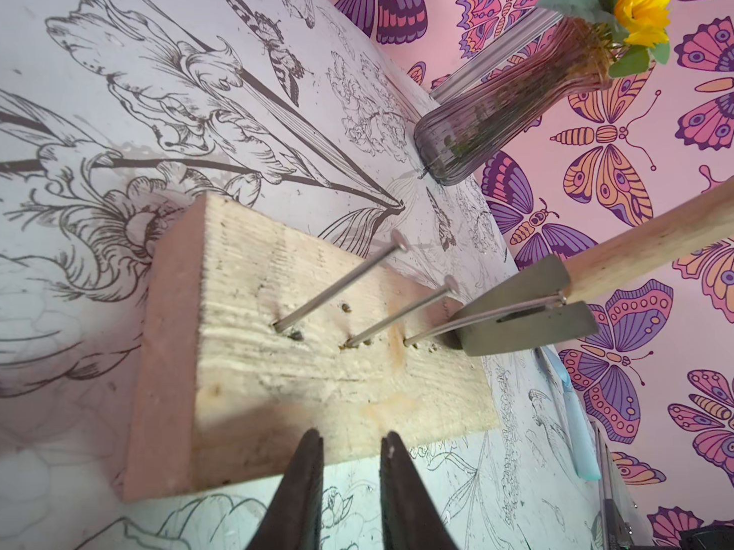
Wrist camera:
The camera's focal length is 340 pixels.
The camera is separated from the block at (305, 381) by 0.111 m.
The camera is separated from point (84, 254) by 0.108 m.
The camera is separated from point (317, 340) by 0.122 m.
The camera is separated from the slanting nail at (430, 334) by 0.187 m.
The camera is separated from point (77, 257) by 0.106 m.
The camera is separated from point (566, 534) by 0.360 m.
